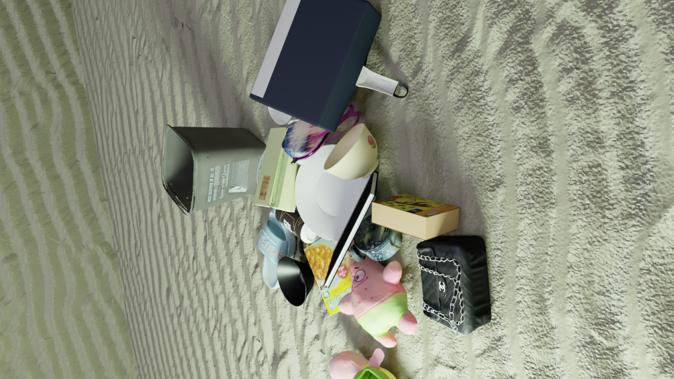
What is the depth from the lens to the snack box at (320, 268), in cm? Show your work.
Edges: (313, 242), (339, 311)
Physical size across the line of sight ≈ 16.9 cm
Size in pixels = √((339 − 313)² + (311 − 242)²) = 74 px
Focal length ≈ 480 px
Depth = focal length × physical size ÷ size in pixels = 480 × 16.9 ÷ 74 = 109.6 cm
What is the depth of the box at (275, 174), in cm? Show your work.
Edges: (285, 127), (269, 207)
Physical size across the line of sight ≈ 18.9 cm
Size in pixels = √((285 − 269)² + (207 − 127)²) = 82 px
Depth = focal length × physical size ÷ size in pixels = 480 × 18.9 ÷ 82 = 110.6 cm
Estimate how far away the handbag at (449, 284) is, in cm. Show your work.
Edges: (460, 235), (461, 333)
Physical size across the line of sight ≈ 16.6 cm
Size in pixels = √((461 − 460)² + (333 − 235)²) = 98 px
Depth = focal length × physical size ÷ size in pixels = 480 × 16.6 ÷ 98 = 81.3 cm
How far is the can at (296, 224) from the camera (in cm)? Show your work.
Edges: (282, 210), (309, 243)
Physical size across the line of sight ≈ 10.3 cm
Size in pixels = √((309 − 282)² + (243 − 210)²) = 43 px
Depth = focal length × physical size ÷ size in pixels = 480 × 10.3 ÷ 43 = 115.0 cm
